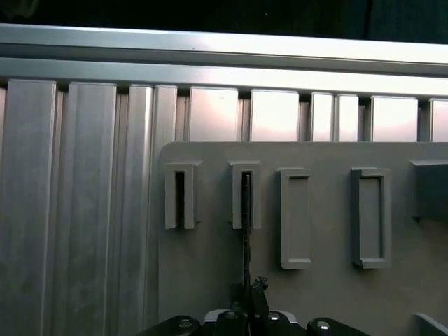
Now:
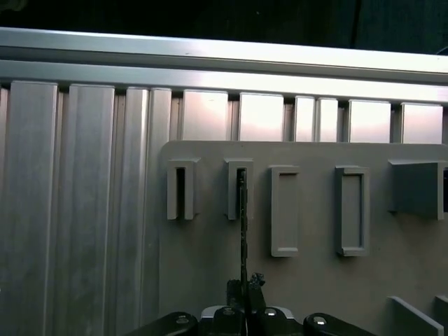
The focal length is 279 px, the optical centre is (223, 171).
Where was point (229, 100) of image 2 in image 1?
[240, 98]
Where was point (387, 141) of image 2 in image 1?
[414, 140]
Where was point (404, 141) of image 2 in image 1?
[433, 140]
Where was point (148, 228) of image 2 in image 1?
[152, 236]
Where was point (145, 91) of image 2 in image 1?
[149, 89]
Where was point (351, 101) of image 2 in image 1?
[373, 97]
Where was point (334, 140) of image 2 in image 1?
[355, 139]
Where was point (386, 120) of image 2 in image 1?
[413, 117]
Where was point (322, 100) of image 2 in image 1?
[341, 97]
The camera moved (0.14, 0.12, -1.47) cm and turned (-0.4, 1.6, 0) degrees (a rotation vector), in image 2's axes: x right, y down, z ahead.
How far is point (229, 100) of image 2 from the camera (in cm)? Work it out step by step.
In image 1: (240, 98)
Lens distortion: small
Corrected for the turn = (240, 98) rotated by (0.4, -1.6, 0) degrees = (232, 96)
Shift in y = 96 - 100 = -4 px, too small to triangulate
Depth by eye: about 19.6 cm
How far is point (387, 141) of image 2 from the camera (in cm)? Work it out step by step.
In image 1: (414, 140)
Lens distortion: small
Corrected for the turn = (414, 140) rotated by (0.4, -1.6, 0) degrees = (403, 139)
Shift in x = 403 - 387 = 16 px
Pixels from centre = 403 - 223 = 180 px
Depth = (focal length * move right - pixels from centre * move ahead) / shift = (279 * 0.14 - 180 * (-1.47)) / 16 = (39.06 - (-264.6)) / 16 = 303.66 / 16 = 19.0 cm
